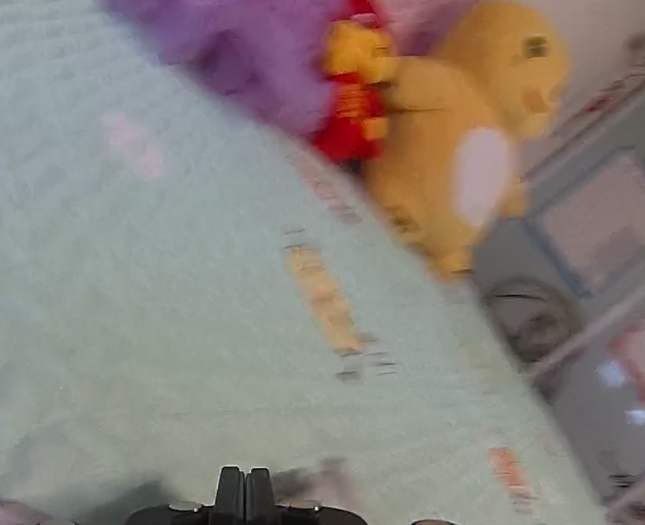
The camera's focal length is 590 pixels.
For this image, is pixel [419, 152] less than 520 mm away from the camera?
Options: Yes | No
No
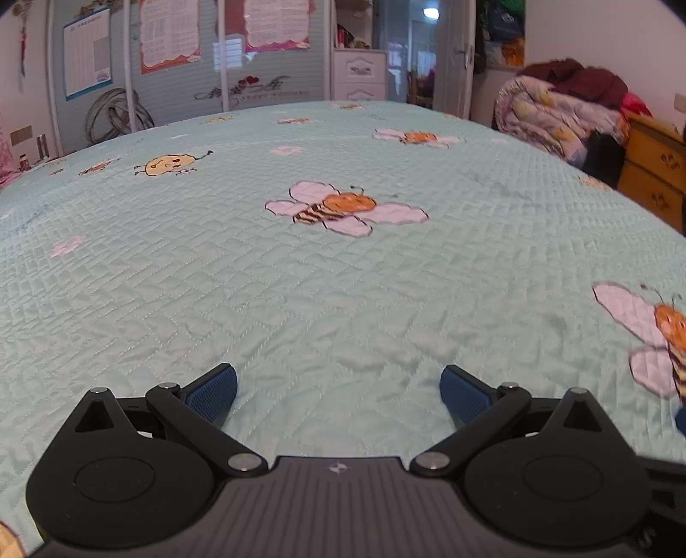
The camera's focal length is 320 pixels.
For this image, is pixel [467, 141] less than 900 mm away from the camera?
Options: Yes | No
Yes
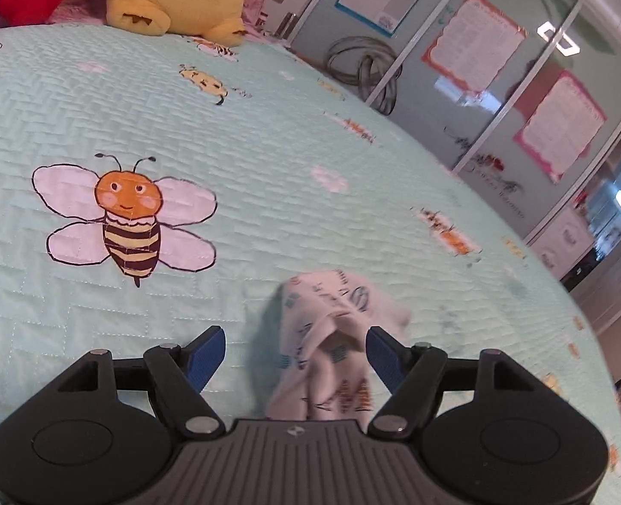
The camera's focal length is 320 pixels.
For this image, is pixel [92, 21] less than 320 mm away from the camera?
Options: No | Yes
No
